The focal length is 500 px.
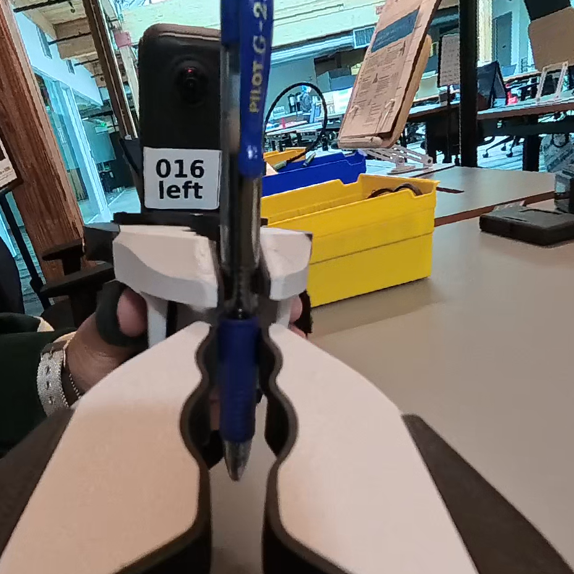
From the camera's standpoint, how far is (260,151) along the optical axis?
11.9 centimetres

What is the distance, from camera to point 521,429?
0.30 m

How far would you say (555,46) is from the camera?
262.7 cm

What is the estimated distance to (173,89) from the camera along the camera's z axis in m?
0.24

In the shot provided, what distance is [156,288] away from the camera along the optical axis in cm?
13.5

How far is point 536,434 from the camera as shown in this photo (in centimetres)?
29.5

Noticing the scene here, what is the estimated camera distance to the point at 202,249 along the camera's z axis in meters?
0.13

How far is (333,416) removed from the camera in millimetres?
94

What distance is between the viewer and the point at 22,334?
291mm
